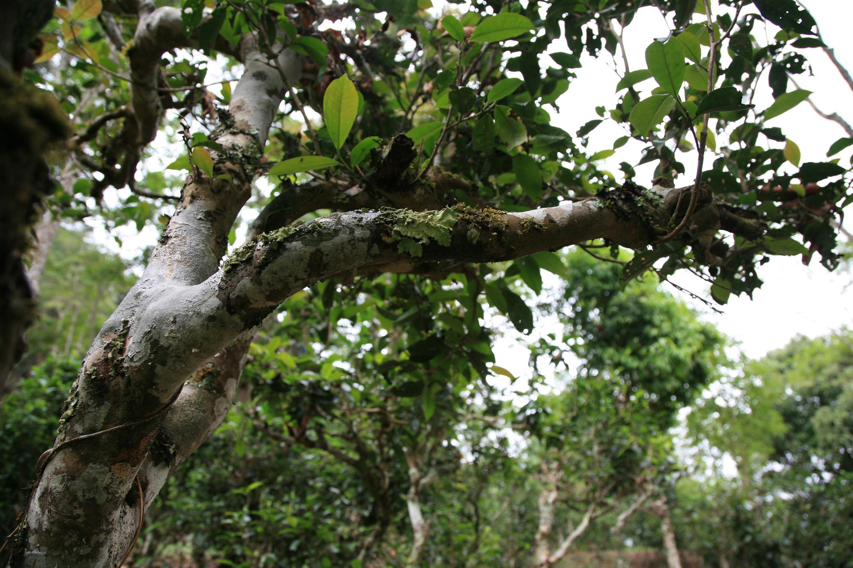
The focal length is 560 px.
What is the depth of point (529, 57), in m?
0.811
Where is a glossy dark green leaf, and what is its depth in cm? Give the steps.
Location: (302, 165)
Endpoints: (269, 170), (336, 160)
Apparent size = √((336 - 269)² + (170 - 160)²) = 68 px
Real size ≈ 7.0 cm
Depth = focal length · real size / apparent size = 560 · 7.0 / 68 = 57.6 cm
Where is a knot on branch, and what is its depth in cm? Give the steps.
Location: (394, 162)
Endpoints: (380, 185), (407, 136)
Apparent size = √((407 - 380)² + (185 - 136)²) = 56 px
Real size ≈ 6.4 cm
Depth = focal length · real size / apparent size = 560 · 6.4 / 56 = 64.0 cm
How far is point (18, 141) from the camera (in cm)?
25.5
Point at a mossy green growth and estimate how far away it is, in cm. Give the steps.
Location: (418, 228)
Endpoints: (380, 221), (454, 225)
Apparent size = √((454 - 380)² + (225 - 221)²) = 74 px
Real size ≈ 7.0 cm
Depth = focal length · real size / apparent size = 560 · 7.0 / 74 = 53.0 cm
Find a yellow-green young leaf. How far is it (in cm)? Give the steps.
Location: (339, 109)
Endpoints: (338, 148), (342, 75)
Apparent size = √((342 - 338)² + (148 - 75)²) = 73 px
Real size ≈ 7.7 cm
Depth = focal length · real size / apparent size = 560 · 7.7 / 73 = 59.1 cm
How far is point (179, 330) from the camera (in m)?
0.478
